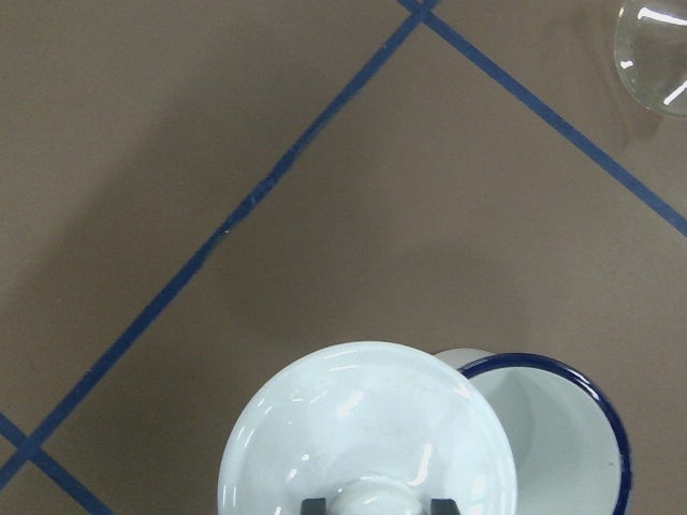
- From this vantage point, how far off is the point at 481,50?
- 0.347 meters
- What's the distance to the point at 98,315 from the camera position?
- 0.322 meters
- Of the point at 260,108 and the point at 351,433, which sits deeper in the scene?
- the point at 260,108
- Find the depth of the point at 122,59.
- 0.339 meters
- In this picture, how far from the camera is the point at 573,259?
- 0.337 meters
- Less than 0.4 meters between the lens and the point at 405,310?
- yes
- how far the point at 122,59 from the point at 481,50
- 0.247 meters
